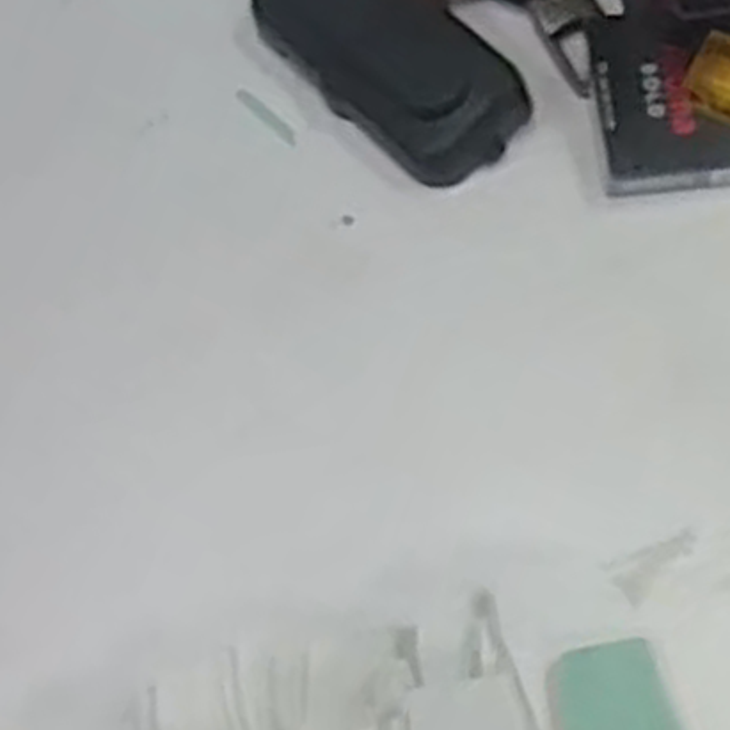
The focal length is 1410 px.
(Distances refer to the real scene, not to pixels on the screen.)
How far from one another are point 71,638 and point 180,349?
0.098 metres

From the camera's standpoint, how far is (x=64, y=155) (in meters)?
0.508

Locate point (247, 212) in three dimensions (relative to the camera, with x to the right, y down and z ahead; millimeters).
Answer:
(-40, -53, 490)

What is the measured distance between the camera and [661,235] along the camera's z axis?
464 millimetres

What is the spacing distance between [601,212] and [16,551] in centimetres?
21.6

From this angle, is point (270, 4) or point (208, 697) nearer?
point (208, 697)

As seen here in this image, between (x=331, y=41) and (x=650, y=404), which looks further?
(x=331, y=41)

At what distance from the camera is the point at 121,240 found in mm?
494

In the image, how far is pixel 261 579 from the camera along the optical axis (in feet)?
1.387

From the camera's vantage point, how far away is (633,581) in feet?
1.363

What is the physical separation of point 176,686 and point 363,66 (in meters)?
0.217

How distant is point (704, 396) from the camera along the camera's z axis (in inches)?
17.34

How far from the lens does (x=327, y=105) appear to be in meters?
0.498

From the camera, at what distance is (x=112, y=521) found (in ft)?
1.470

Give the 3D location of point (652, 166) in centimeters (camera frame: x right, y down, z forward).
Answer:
(9.6, -6.6, 46.5)

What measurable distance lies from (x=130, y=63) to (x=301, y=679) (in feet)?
0.787

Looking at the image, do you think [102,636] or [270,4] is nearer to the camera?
[102,636]

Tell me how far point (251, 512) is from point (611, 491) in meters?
0.109

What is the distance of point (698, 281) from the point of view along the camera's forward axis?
1.499 ft

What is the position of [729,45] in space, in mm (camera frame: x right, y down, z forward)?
(122, -107, 463)

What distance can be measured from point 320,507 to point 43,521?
8.8 centimetres
